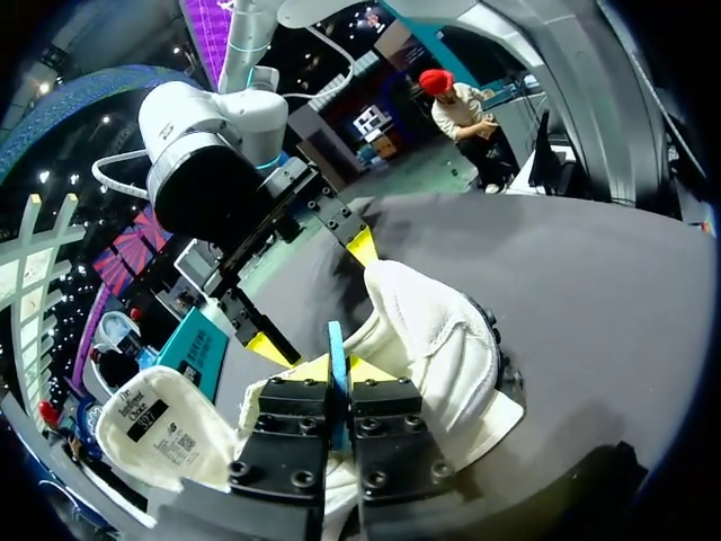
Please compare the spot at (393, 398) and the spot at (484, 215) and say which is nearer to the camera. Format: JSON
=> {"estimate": "spot at (393, 398)"}
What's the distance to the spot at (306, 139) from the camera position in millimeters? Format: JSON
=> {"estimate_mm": 4740}
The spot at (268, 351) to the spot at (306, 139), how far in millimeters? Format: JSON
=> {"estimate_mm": 5554}
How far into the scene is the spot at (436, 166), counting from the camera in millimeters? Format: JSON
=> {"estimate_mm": 2859}
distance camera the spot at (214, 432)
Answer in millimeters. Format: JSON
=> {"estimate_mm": 102}
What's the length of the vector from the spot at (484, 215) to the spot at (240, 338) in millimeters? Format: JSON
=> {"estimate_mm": 300}
